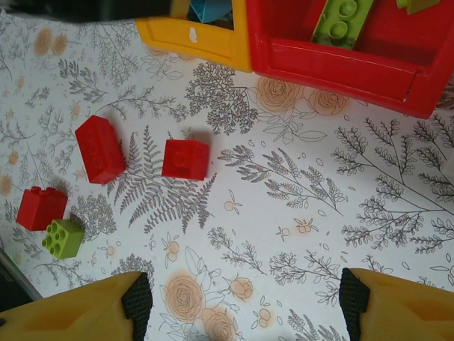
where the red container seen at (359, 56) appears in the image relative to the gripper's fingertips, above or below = above
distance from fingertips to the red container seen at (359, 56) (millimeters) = 142
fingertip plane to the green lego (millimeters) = 176
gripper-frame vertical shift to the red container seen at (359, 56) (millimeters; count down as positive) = -61
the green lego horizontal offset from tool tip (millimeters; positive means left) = 185
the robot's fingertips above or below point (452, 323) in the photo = above
